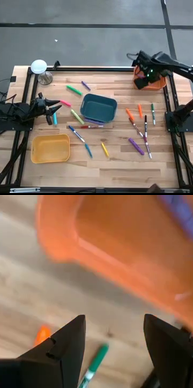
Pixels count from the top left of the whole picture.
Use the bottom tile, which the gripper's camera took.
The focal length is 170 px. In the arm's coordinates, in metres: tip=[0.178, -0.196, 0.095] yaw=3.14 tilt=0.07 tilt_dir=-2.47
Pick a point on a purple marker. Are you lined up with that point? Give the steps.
Purple marker: at (182, 216)
Going straight down, the gripper lands at: (104, 279)
Offset right in the picture: about 0.081 m
Offset up in the picture: about 0.070 m
Picture right, in the arm's axes = (cos(yaw), sin(yaw)) = (cos(3.14), sin(3.14)) = (-1.000, 0.002)
Picture up, in the arm's axes = (-sin(yaw), cos(yaw)) = (-0.002, -1.000)
Move = offset right * picture right + offset up * picture up = 0.081 * (-1.000, 0.002) + 0.070 * (-0.002, -1.000) = (-0.081, -0.070) m
Target = tip + move = (0.178, -0.196) + (-0.081, -0.070) = (0.097, -0.266) m
Length of the move = sqrt((-0.081)^2 + (-0.070)^2) = 0.107 m
Lined up (within 0.02 m)? 0.107 >= 0.02, so no
